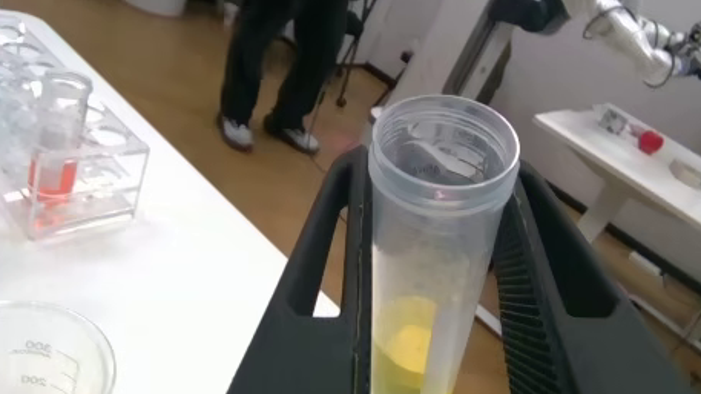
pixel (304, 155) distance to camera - 2.22 meters
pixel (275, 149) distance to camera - 2.17 meters
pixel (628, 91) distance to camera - 2.67 meters
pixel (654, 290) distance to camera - 2.46 meters
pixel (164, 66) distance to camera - 2.45 meters
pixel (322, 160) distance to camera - 2.25 meters
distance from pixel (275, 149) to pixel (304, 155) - 0.13 meters
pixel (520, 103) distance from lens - 3.08 meters
